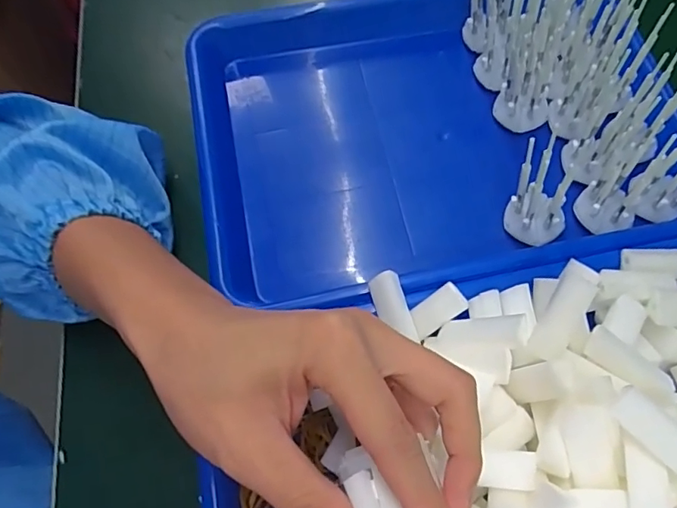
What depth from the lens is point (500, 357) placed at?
0.812 ft

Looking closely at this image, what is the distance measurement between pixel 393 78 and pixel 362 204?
12.9 centimetres

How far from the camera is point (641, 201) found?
12.87 inches

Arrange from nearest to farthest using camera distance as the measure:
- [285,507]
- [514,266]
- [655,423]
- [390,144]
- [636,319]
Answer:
[285,507] < [655,423] < [636,319] < [514,266] < [390,144]

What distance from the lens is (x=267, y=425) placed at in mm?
192

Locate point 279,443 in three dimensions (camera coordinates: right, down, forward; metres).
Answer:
(-0.021, 0.070, 0.189)

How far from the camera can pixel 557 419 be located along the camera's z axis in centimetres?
22.6

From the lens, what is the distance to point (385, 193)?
36.2cm

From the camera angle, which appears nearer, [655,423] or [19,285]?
[655,423]

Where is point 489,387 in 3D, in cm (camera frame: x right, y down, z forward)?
(7.7, 6.7, 24.5)

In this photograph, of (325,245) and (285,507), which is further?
(325,245)

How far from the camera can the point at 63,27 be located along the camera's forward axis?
1.15 metres

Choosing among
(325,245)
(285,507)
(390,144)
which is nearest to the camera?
(285,507)

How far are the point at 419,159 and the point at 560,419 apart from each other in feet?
0.70

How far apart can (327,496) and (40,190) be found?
0.22 metres

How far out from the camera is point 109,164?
32.5cm

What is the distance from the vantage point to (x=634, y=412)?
20.5 centimetres

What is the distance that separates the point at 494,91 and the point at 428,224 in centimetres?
12.4

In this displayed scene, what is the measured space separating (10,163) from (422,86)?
0.27 meters

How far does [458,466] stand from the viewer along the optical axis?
188 millimetres

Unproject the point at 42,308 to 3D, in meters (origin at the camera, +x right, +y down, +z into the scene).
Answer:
(-0.159, 0.032, 0.309)

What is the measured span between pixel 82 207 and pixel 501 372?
0.756 feet
